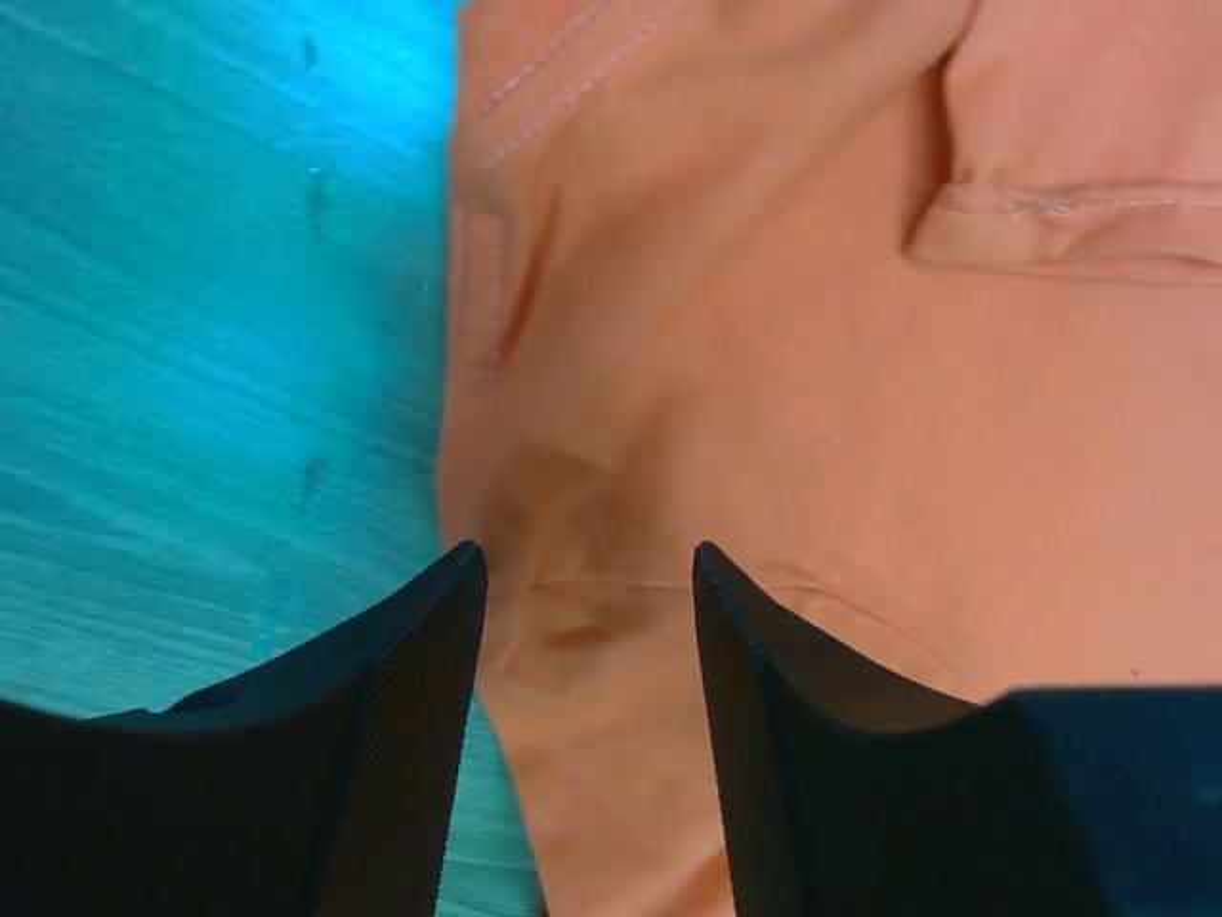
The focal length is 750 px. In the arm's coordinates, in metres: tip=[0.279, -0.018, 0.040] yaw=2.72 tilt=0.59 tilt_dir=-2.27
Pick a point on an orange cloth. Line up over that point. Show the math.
Orange cloth: at (837, 291)
Going straight down, the gripper lands at: (568, 513)
Offset right in the image ≈ 0.062 m
Offset up in the image ≈ 0.050 m
Image right, in the arm's axes = (cos(yaw), sin(yaw)) = (cos(2.72), sin(2.72)) = (-0.912, 0.409)
Image up, in the arm's axes = (-sin(yaw), cos(yaw)) = (-0.409, -0.912)
Move = offset right · image right + offset up · image up = 0.062 · (-0.912, 0.409) + 0.050 · (-0.409, -0.912) = (-0.077, -0.020) m
Goal = tip + move = (0.279, -0.018) + (-0.077, -0.020) = (0.202, -0.038) m
Distance to move = √((-0.077)² + (-0.020)²) = 0.080 m
Lined up before moving (within 0.02 m)? 0.080 ≥ 0.02, so no
